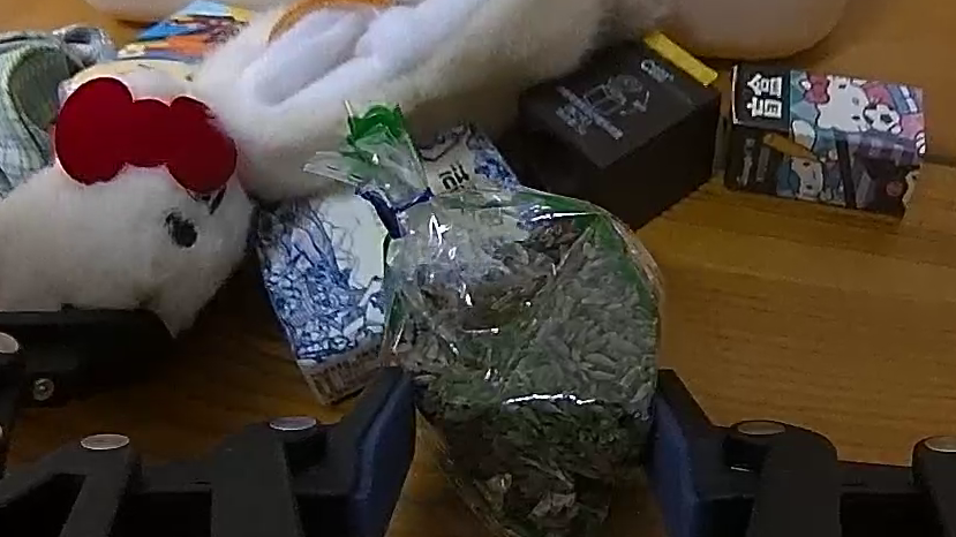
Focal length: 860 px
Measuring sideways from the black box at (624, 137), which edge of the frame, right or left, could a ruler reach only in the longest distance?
Left.
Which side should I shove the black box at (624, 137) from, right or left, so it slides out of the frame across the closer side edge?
Left.
